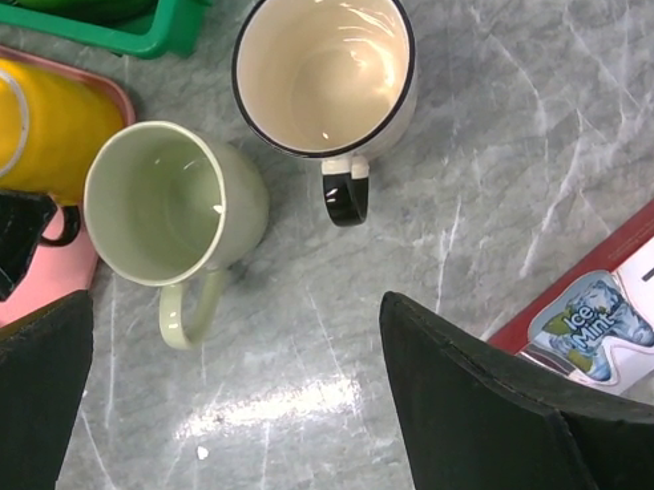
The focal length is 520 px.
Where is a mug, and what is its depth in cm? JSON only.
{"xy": [326, 71], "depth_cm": 32.4}
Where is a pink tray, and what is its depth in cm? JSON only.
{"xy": [60, 270], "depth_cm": 40.5}
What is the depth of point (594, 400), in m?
0.074
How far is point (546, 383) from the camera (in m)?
0.082
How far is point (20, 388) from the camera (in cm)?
10.4
